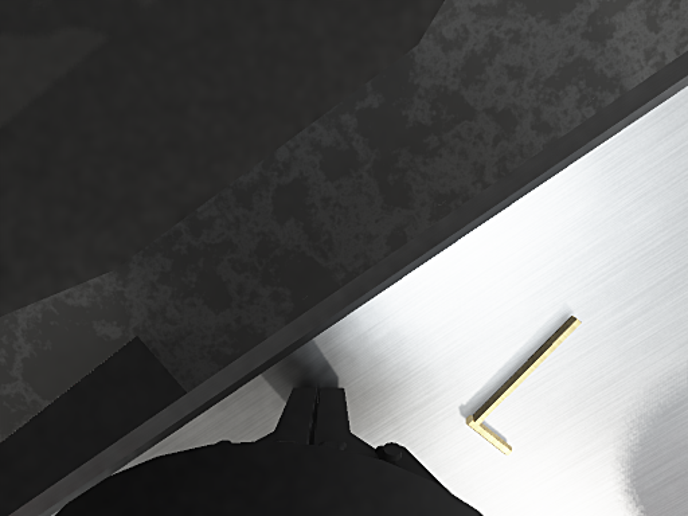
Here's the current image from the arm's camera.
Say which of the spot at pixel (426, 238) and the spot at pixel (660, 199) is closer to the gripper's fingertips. spot at pixel (426, 238)
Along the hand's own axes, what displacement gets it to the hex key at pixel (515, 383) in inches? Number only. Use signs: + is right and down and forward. (+2.5, -0.3, +0.0)
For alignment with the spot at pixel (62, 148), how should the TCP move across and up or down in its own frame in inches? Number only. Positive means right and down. (-7.2, -3.5)
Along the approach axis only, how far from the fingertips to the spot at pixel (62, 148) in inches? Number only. 6.0
